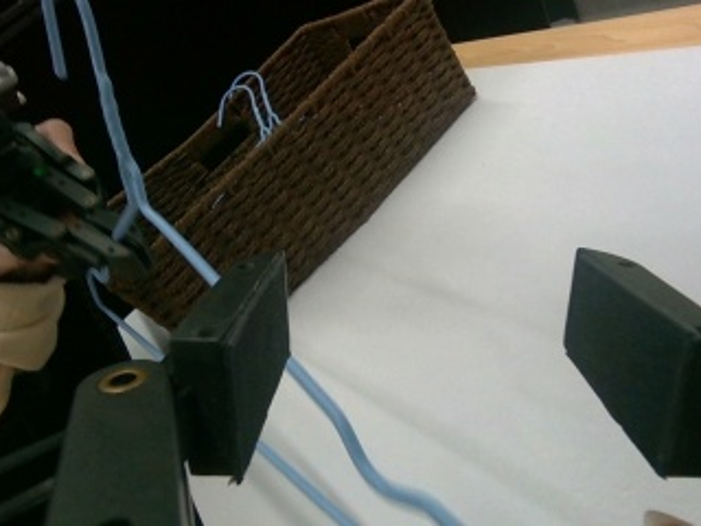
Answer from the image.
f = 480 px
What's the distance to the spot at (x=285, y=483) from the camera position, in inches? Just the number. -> 12.2
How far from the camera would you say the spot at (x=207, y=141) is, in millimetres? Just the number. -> 618
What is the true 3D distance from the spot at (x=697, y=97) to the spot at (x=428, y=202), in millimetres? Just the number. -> 212
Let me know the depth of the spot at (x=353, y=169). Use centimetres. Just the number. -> 43.8
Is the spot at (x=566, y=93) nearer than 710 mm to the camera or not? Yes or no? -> yes
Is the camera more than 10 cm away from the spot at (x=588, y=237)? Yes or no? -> yes
